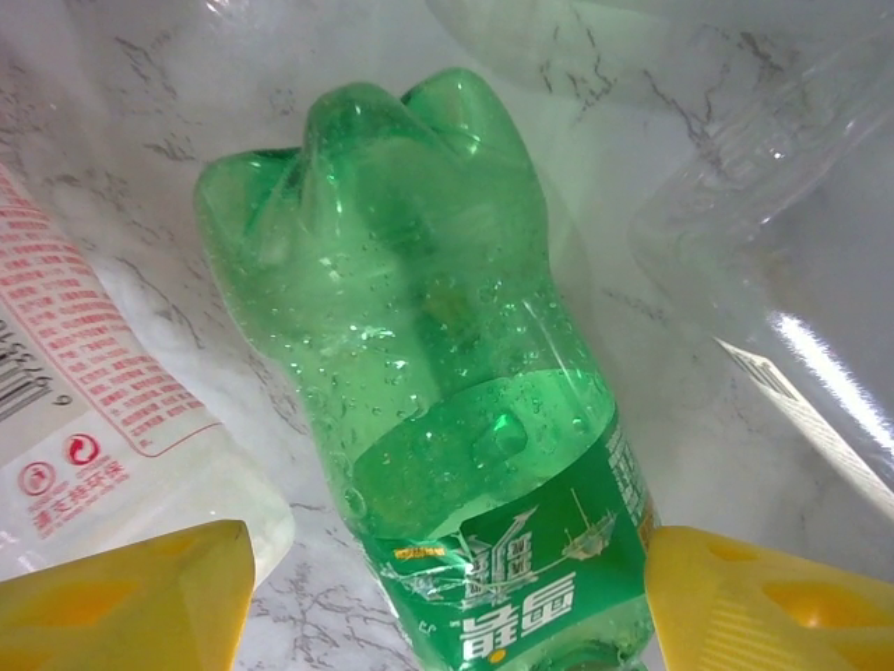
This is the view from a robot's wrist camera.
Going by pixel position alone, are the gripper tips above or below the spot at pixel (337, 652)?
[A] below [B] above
[B]
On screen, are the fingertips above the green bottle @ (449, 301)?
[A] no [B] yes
[A]
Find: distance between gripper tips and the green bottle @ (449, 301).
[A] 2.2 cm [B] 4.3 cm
[B]
